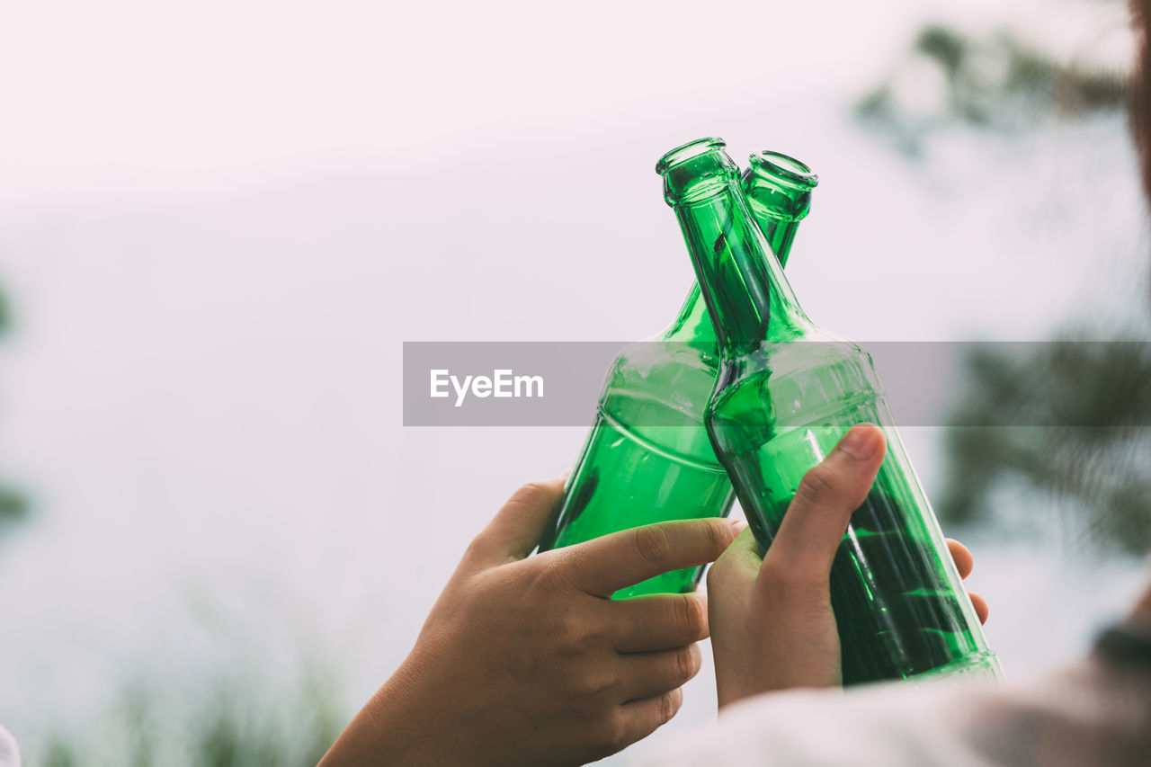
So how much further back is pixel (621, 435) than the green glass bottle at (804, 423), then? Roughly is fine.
3 inches
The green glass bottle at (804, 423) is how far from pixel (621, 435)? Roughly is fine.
4 inches
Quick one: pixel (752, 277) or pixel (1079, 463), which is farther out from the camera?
pixel (752, 277)
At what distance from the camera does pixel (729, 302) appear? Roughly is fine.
20 inches
